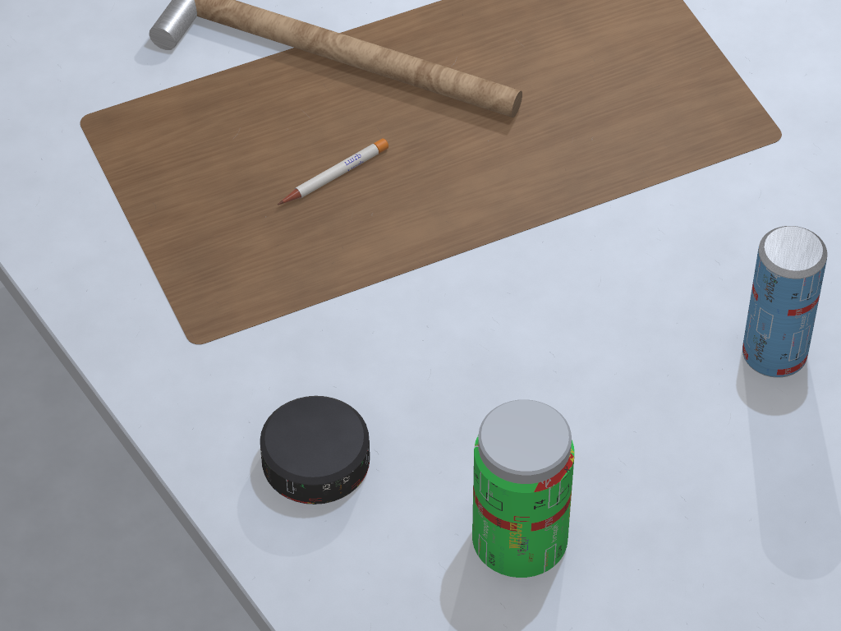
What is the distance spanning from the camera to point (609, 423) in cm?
191.7

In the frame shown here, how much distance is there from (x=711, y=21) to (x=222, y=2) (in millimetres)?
447

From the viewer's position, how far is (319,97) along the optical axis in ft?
7.027

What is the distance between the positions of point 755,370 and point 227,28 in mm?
599

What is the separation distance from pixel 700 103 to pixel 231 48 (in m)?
0.426

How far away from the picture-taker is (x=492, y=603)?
181.3 centimetres

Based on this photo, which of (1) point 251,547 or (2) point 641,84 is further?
(2) point 641,84

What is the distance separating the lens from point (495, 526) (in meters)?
1.776

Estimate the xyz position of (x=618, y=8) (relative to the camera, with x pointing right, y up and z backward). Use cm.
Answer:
(18.2, 28.2, -221.0)

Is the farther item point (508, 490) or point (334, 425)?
point (334, 425)

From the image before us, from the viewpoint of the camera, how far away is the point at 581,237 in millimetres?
2039

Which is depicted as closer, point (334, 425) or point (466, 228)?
point (334, 425)

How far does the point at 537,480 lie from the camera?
172.6cm

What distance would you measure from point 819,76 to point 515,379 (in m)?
0.441

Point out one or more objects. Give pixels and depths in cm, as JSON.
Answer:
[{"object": "pen", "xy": [337, 170], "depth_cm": 207.4}, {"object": "can", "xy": [783, 301], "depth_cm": 186.4}]

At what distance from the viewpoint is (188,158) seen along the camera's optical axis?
82.54 inches

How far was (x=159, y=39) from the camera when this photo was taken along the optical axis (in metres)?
2.172

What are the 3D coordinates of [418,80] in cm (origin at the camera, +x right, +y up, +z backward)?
(-0.2, 20.9, -213.1)
